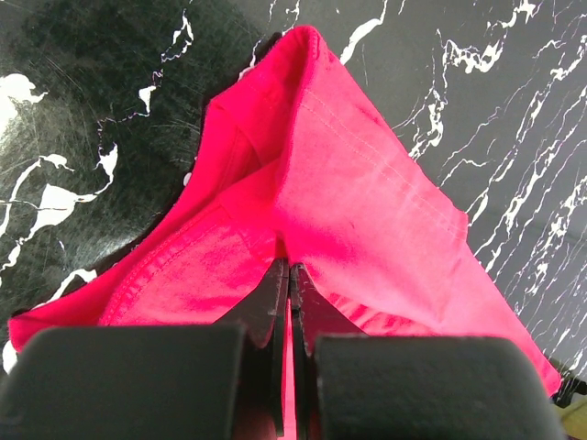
please estimate depth for pixel column 134, row 272
(in millimeters) 167
I need to know which is nearer the camera, pixel column 456, row 87 or pixel column 115, row 243. pixel column 115, row 243
Looking at this photo, is pixel column 420, row 276 farther from the camera than pixel column 160, row 151? True or false? true
Camera-to-pixel column 7, row 126 range (millimeters)? 138
